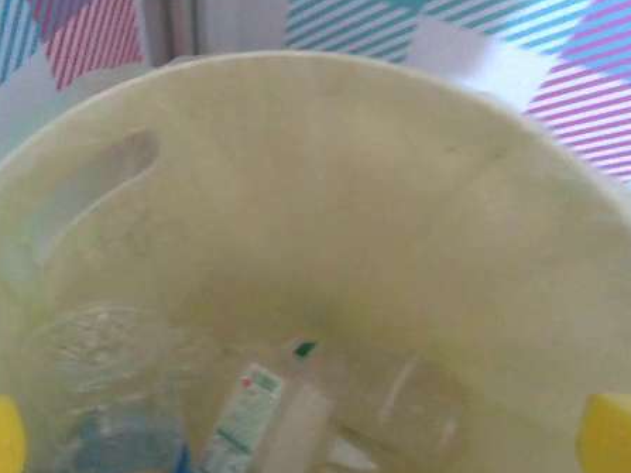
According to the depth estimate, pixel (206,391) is 32.0 cm from the camera.
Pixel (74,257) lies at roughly 24.9 cm from the camera.
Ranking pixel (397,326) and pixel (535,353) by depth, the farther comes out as pixel (397,326).
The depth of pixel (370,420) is 35.4 cm.
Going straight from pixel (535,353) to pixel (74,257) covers 21.5 cm.
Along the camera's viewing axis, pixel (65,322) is 24.8 cm out.
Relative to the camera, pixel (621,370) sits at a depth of 21.4 cm.
